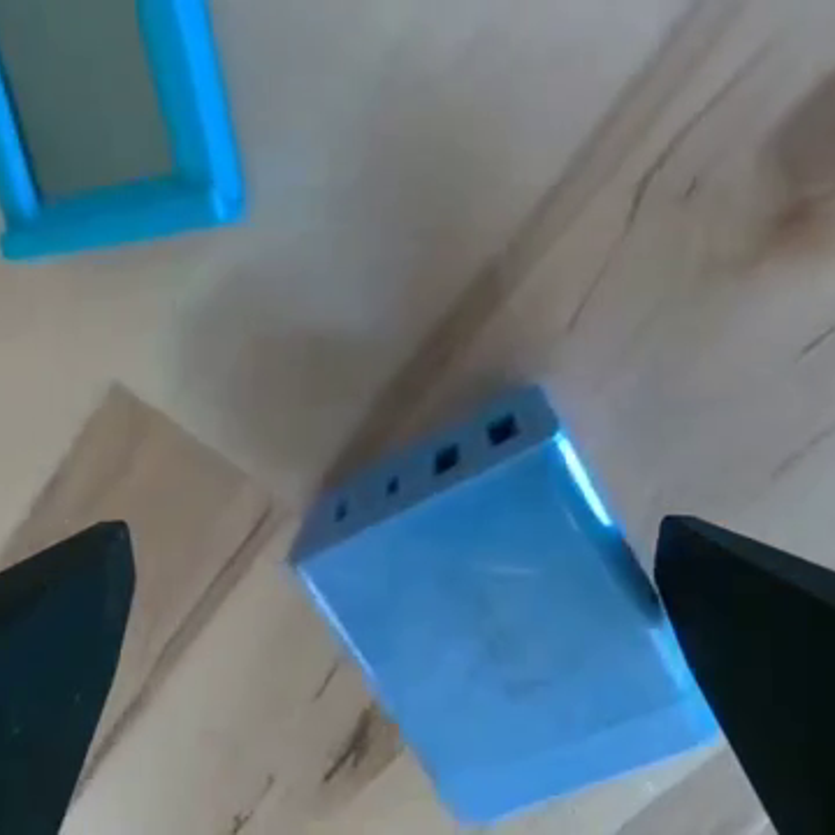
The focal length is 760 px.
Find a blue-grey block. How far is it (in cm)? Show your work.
Position in the image: (497, 604)
Edges: (401, 448), (589, 784)
Span in pixels = √((589 - 401)² + (784 - 448)²) = 385 px
True span ≈ 6.0 cm
Depth = focal length · true span / span in pixels = 760 · 6.0 / 385 = 11.8 cm
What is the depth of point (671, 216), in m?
0.12
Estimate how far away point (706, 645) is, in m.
0.10
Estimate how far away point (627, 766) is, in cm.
11.5
